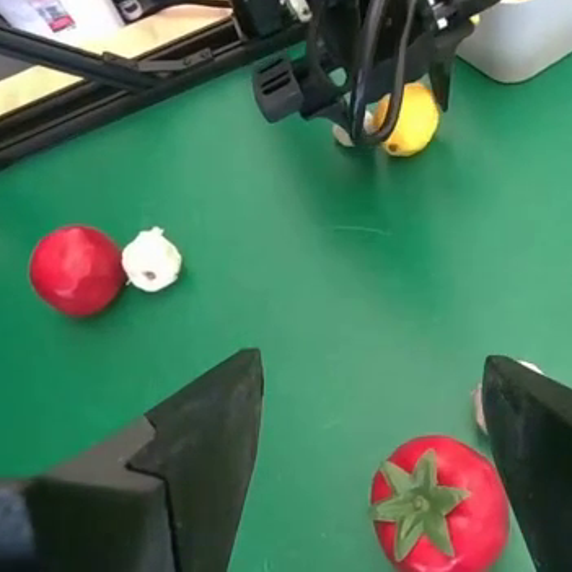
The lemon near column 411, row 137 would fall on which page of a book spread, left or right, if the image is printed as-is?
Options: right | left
right

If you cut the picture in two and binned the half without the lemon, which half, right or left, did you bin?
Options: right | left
left

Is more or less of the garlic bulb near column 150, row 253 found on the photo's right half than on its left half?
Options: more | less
less

